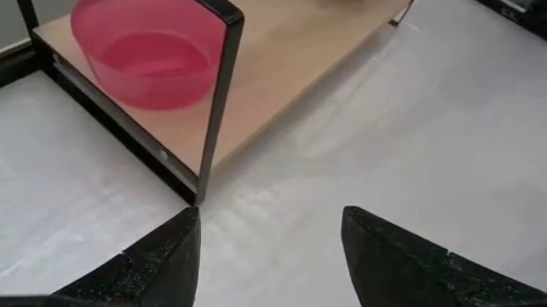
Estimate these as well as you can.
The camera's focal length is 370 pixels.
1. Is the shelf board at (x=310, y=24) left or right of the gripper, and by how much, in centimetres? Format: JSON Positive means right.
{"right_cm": 6.4}
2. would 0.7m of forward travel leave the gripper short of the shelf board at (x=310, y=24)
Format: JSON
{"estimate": false}
